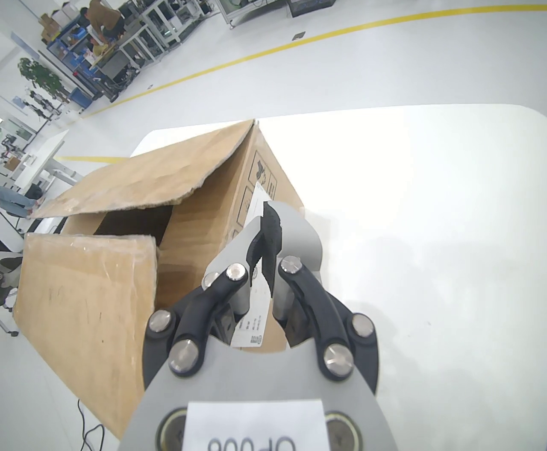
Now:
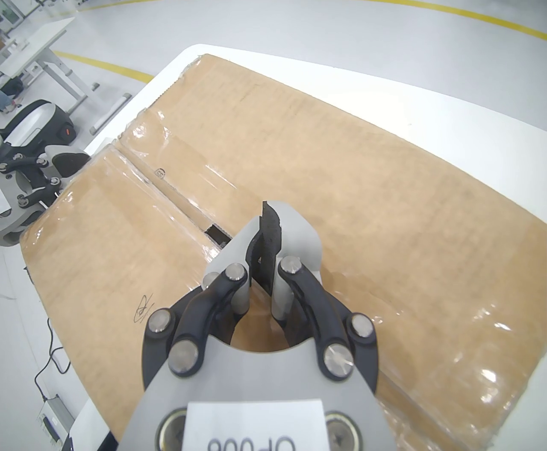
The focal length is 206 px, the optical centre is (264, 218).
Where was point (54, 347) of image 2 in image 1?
[86, 430]
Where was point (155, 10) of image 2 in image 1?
[142, 104]
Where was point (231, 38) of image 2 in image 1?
[204, 110]
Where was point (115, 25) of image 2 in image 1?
[112, 124]
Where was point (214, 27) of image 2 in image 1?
[190, 105]
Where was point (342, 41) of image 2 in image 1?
[293, 84]
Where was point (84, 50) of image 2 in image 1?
[90, 150]
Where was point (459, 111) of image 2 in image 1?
[342, 120]
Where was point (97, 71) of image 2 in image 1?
[102, 165]
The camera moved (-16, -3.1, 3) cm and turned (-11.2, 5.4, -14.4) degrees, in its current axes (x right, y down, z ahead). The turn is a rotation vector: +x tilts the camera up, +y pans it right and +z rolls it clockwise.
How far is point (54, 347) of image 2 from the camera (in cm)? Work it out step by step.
Match in image 1: (86, 430)
Lens distortion: too large to triangulate
Depth ≈ 101.0 cm
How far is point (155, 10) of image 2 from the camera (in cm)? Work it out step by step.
Match in image 1: (142, 104)
Lens distortion: too large to triangulate
Depth ≈ 241.2 cm
